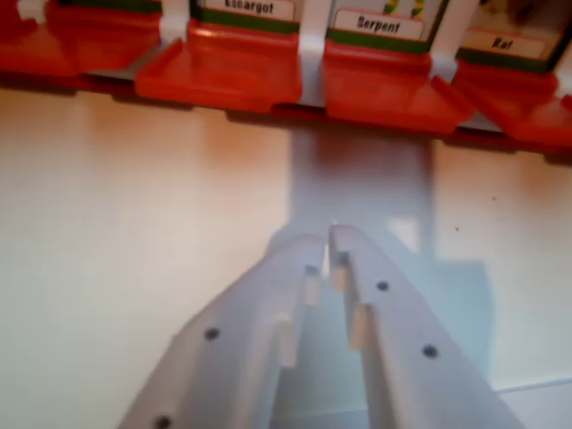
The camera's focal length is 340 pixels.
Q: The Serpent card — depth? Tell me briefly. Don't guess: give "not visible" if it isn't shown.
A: 0.079 metres, roughly.
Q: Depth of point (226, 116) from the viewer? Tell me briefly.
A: Roughly 0.100 metres from the viewpoint.
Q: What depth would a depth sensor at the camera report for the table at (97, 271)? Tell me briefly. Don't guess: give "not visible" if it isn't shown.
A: 0.096 metres or so.
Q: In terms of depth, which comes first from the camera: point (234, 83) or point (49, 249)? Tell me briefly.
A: Closer: point (234, 83)
